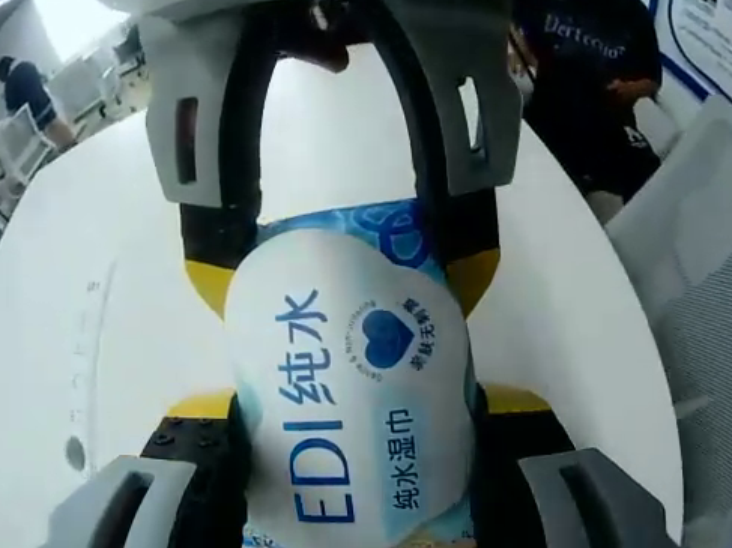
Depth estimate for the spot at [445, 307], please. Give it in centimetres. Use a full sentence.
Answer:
Seen from the camera, the spot at [445, 307] lies at a depth of 9.3 cm.
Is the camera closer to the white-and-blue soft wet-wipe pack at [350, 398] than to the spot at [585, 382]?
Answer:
Yep.
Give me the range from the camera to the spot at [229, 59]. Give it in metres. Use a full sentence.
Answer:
Relative to the camera, the spot at [229, 59] sits at a depth of 0.060 m.
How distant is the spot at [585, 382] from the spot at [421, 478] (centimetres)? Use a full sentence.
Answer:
A string stretched from the spot at [421, 478] to the spot at [585, 382] would measure 21.4 cm.
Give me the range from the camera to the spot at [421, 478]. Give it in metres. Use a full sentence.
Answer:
The distance from the camera to the spot at [421, 478] is 0.072 m.
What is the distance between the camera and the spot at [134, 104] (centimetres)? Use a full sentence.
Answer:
The z-distance from the camera to the spot at [134, 104] is 213.1 cm.
